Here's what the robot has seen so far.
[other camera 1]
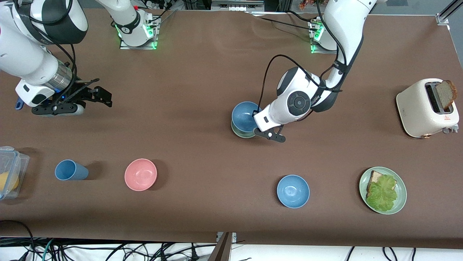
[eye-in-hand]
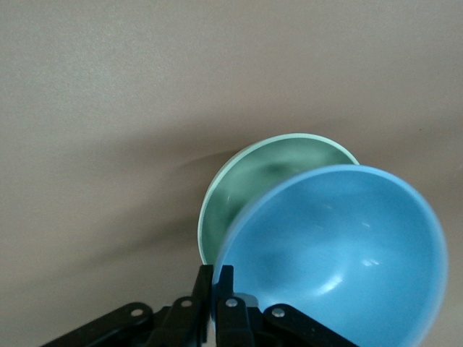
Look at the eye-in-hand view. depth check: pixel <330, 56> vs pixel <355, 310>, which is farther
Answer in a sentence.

Pixel <330, 56> is the more distant one.

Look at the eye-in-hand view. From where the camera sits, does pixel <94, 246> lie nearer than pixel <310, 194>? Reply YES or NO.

NO

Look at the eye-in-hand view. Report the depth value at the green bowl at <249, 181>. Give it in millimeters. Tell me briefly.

221 millimeters or so.

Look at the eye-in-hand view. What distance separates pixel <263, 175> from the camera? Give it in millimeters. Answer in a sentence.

The depth is 220 millimeters.

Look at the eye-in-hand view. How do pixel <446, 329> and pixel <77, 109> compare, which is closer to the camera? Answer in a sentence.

The nearer one is pixel <77, 109>.

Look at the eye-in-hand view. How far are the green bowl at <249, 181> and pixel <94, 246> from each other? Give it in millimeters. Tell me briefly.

About 136 millimeters, straight-line.

